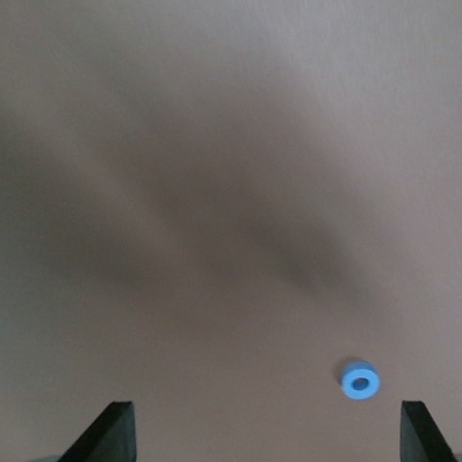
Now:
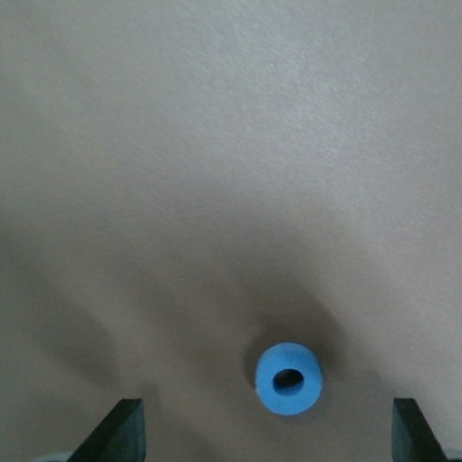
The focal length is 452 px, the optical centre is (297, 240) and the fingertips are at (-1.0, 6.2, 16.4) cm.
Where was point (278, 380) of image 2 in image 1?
[355, 384]
